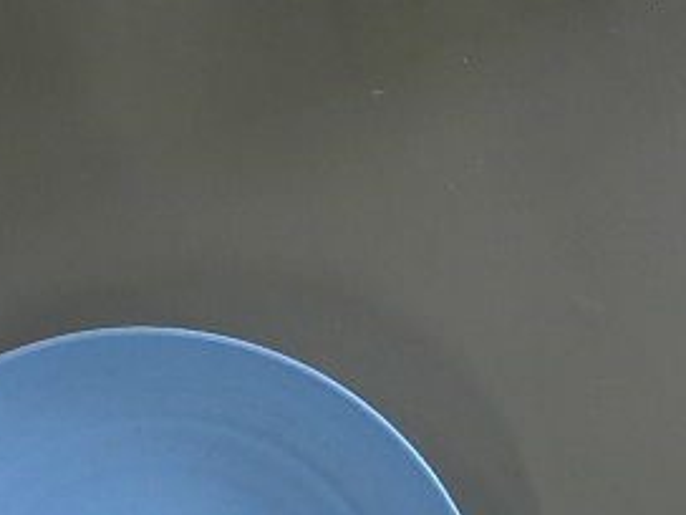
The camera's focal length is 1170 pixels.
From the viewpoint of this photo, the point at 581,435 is 39.1 cm away.
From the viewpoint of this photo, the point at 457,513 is 36.4 cm away.
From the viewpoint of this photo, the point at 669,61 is 39.9 cm away.
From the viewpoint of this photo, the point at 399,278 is 39.7 cm away.
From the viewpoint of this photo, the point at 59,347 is 37.3 cm away.
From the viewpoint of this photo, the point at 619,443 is 39.1 cm away.
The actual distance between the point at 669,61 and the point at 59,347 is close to 22.3 cm.
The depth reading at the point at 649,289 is 39.4 cm.
